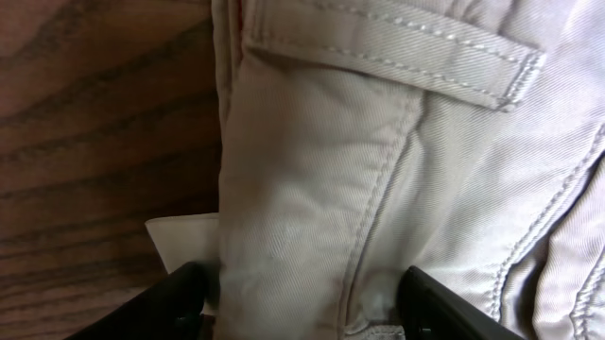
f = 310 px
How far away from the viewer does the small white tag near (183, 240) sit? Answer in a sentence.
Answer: It's 90 mm away.
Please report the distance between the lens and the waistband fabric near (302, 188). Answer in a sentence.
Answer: It's about 74 mm away.
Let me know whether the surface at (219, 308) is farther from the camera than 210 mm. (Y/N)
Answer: N
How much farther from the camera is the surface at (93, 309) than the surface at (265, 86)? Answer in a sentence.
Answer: My estimate is 23 mm.
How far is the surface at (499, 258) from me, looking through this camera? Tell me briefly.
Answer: Somewhere near 93 mm.
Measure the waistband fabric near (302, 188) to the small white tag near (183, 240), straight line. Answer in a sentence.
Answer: I get 42 mm.
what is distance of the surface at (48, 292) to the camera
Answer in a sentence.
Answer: I'd say 91 mm.
